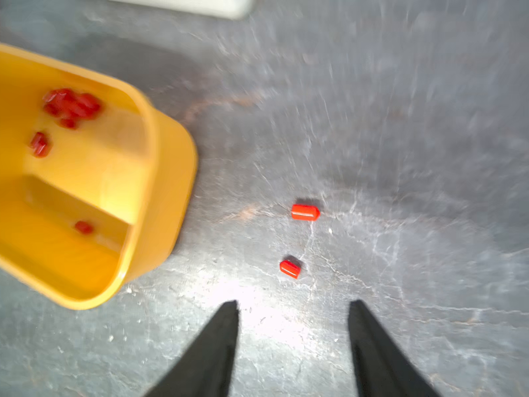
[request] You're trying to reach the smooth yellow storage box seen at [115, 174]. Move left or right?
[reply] My answer: left.
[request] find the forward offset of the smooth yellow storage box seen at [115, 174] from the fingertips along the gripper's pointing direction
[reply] Approximately 15.9 centimetres.
